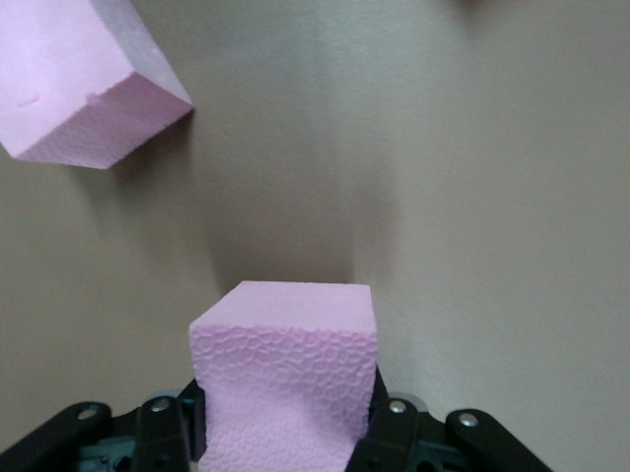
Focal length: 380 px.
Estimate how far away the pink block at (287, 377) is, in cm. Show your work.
True span ≈ 5.6 cm
Endpoints: (196, 377), (374, 377)
Span in the image = 374 - 196 = 178 px
Distance = focal length · true span / span in the image = 380 · 5.6 / 178 = 12.0 cm
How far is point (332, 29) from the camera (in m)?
0.187
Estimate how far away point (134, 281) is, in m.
0.210
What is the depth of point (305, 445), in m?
0.120
